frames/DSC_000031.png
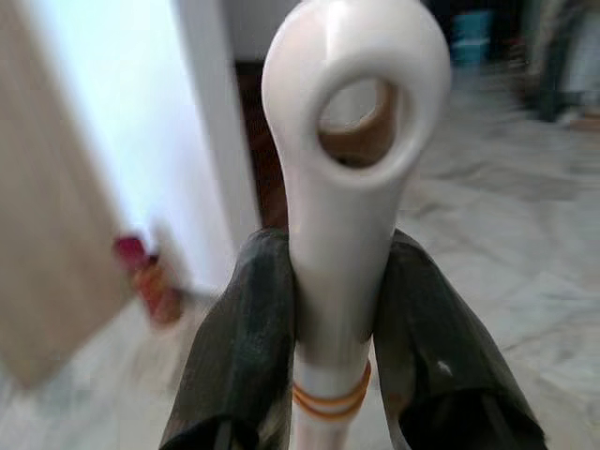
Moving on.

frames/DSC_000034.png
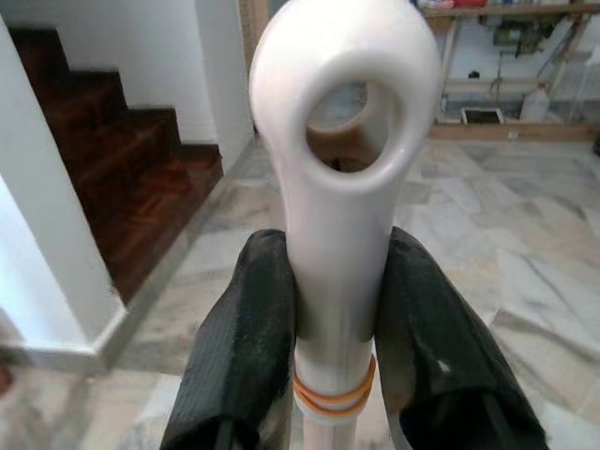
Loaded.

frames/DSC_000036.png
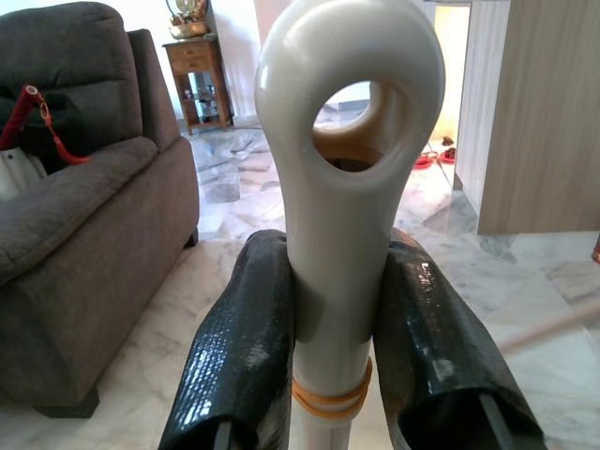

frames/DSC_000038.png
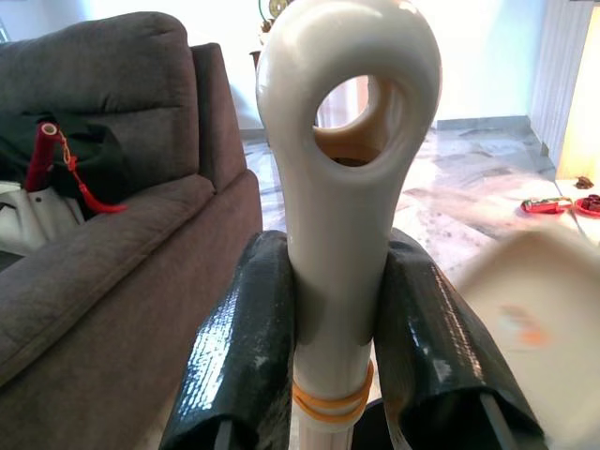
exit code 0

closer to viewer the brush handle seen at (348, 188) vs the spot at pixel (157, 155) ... brush handle seen at (348, 188)
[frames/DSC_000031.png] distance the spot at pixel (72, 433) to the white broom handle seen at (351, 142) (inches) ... 44.4
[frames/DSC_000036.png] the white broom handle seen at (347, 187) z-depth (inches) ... 2.5
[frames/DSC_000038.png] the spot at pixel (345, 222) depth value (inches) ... 2.6
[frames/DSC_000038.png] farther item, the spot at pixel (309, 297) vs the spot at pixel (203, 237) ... spot at pixel (203, 237)
